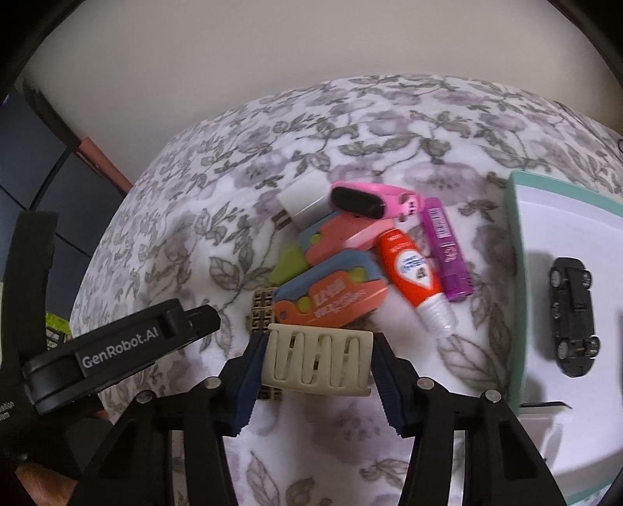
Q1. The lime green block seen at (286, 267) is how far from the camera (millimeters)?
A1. 178 mm.

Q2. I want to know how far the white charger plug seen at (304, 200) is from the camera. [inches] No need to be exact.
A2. 7 in.

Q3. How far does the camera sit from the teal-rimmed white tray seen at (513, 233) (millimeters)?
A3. 125 mm.

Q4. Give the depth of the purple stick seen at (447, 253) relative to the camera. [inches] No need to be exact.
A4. 6 in.

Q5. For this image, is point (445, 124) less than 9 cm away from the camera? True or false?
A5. False.

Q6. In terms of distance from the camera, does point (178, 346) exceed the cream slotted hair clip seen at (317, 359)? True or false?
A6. False.

